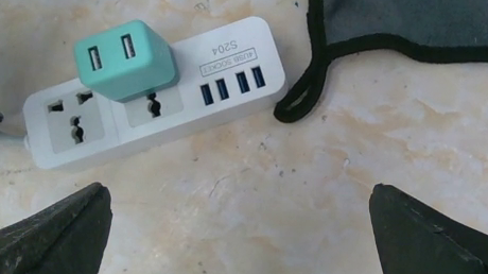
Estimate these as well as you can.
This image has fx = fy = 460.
From the camera's angle, does the socket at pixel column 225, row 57 head right if it's pushed away from the teal plug? yes
If the socket were shoved sideways into the teal plug, which side of the socket would take the hit, left or right, as the camera sees it? left
